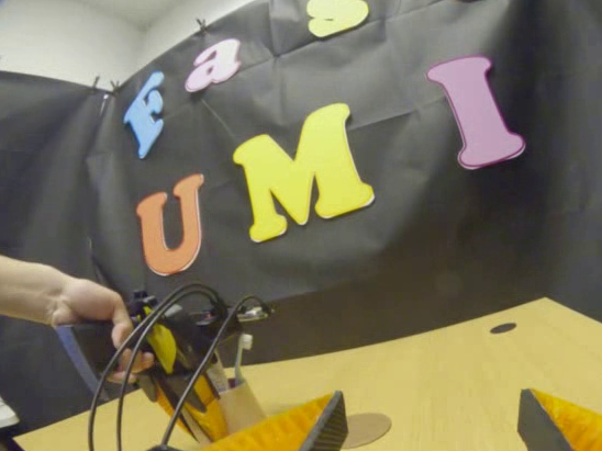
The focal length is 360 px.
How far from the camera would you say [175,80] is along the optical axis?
1379 mm

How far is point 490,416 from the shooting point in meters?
0.282

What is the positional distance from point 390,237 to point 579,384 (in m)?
0.546

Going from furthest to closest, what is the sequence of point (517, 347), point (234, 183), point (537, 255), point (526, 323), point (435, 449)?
point (234, 183) → point (537, 255) → point (526, 323) → point (517, 347) → point (435, 449)

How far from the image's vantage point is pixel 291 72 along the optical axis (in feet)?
3.430

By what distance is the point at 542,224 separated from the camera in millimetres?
606

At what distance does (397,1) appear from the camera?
897 mm

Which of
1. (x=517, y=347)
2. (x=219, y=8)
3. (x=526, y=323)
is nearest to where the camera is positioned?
(x=517, y=347)

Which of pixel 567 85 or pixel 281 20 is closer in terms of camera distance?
pixel 567 85

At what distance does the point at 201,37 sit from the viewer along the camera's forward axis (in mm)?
1361

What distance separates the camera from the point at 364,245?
79.4cm

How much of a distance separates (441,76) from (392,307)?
2.100 ft

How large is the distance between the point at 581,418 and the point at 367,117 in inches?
34.28

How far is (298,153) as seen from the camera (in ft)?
3.084

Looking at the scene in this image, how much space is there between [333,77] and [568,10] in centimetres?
69.7

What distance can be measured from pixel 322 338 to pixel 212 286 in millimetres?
387

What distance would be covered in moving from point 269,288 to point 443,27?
92.8cm

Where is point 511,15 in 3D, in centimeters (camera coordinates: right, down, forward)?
(46.8, -64.2, 63.8)

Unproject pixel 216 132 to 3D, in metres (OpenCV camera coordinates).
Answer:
(-0.310, -0.352, 1.155)

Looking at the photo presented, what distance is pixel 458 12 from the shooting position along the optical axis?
0.757 m

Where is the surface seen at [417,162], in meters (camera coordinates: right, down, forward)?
(0.256, -0.162, 0.747)

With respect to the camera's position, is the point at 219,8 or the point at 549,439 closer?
the point at 549,439
